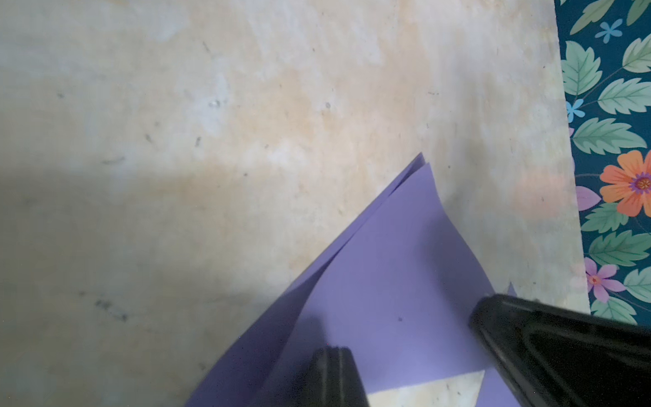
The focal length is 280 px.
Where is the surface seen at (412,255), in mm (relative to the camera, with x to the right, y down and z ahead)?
(43, 24, 135)

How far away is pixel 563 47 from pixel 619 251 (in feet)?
0.989

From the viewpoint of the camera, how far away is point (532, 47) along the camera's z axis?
302 millimetres

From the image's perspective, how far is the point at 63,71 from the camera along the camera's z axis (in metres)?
0.066

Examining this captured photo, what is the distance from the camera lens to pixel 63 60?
0.216 ft

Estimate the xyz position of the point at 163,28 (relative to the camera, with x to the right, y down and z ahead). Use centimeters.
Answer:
(-4.4, -4.5, 7.9)

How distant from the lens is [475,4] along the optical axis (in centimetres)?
21.4

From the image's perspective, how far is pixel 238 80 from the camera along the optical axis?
3.56 inches

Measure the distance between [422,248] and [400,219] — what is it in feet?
0.070

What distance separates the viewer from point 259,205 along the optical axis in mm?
92

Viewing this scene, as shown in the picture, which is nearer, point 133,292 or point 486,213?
point 133,292

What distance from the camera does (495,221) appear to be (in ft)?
0.674

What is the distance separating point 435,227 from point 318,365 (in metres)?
0.097

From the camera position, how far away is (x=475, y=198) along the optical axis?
187 millimetres

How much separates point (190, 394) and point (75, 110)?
7.1 centimetres

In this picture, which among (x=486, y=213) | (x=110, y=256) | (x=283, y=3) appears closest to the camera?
(x=110, y=256)

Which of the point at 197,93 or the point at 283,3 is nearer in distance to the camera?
the point at 197,93

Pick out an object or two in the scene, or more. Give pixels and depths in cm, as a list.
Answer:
- paper (382, 276): 12.1 cm
